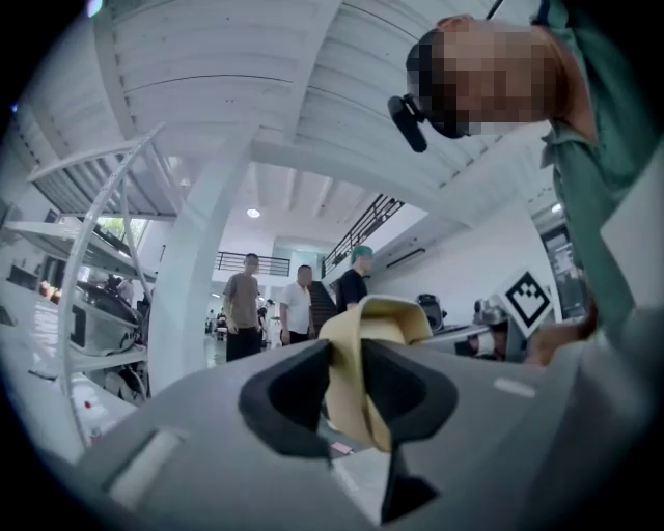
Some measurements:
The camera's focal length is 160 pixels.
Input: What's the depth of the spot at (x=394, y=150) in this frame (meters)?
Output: The spot at (x=394, y=150) is at a depth of 1.44 metres.
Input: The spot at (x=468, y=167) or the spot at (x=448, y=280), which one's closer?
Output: When the spot at (x=448, y=280) and the spot at (x=468, y=167) are compared by distance to the camera, the closer is the spot at (x=468, y=167).
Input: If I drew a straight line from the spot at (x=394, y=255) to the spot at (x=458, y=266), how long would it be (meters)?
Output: Taking depth into account, the spot at (x=394, y=255) and the spot at (x=458, y=266) are 1.58 metres apart.
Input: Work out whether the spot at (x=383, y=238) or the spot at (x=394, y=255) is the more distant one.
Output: Of the spot at (x=383, y=238) and the spot at (x=394, y=255), the one with the larger depth is the spot at (x=394, y=255).
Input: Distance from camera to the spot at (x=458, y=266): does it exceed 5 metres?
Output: No
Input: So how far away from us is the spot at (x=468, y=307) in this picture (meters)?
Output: The distance from the camera to the spot at (x=468, y=307) is 2.30 metres.
